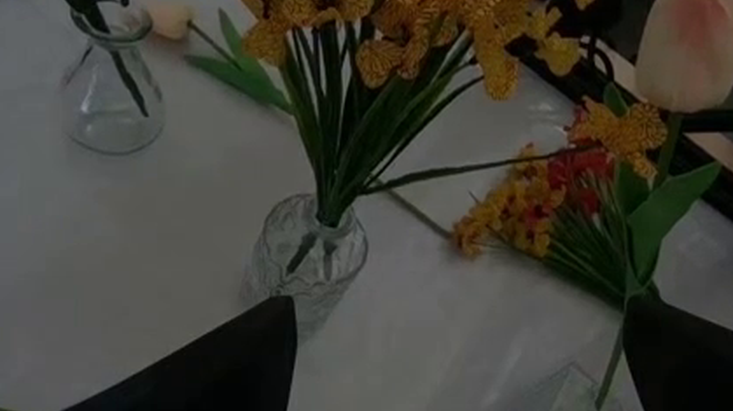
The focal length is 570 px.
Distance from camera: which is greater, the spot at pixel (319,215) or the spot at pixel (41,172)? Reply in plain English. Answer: The spot at pixel (41,172) is deeper.
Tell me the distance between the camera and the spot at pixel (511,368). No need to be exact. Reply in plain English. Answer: Roughly 17 inches.
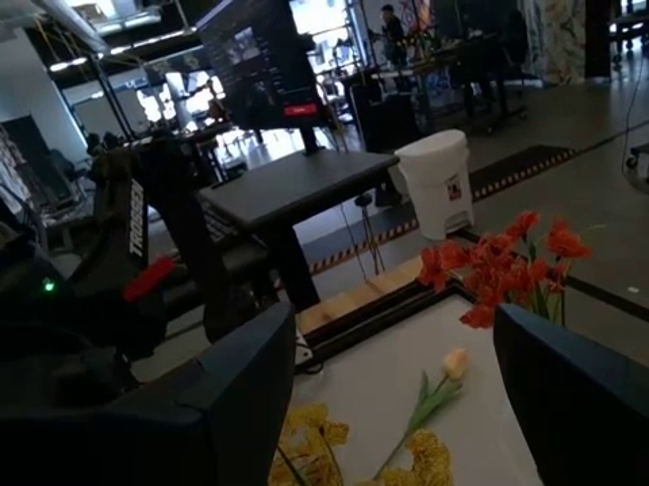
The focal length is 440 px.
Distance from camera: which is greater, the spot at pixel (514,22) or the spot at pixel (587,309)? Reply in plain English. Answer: The spot at pixel (514,22) is deeper.
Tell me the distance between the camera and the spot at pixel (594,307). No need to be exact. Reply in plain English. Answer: Roughly 71 inches.
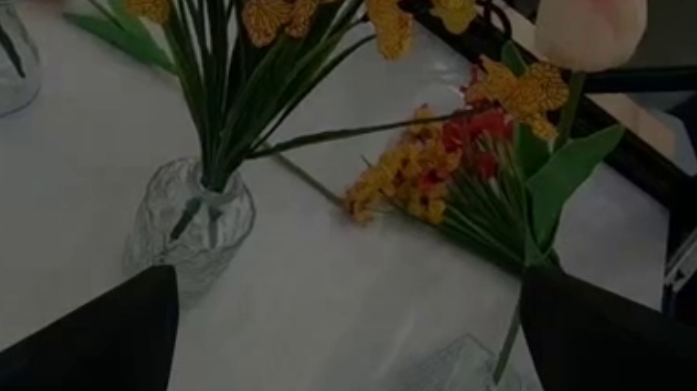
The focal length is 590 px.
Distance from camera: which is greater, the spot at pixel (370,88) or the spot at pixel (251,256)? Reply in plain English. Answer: The spot at pixel (370,88) is deeper.
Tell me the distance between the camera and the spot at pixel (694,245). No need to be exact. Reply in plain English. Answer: Roughly 25 inches.
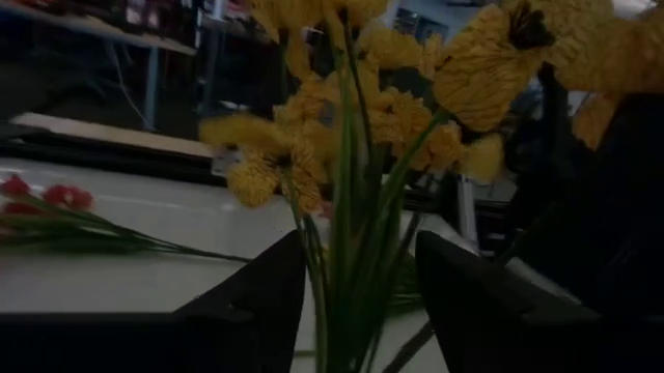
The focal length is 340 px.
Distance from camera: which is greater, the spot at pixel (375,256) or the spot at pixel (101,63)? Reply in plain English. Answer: The spot at pixel (101,63) is deeper.
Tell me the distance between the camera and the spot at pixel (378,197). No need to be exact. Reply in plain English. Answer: Roughly 4 inches.
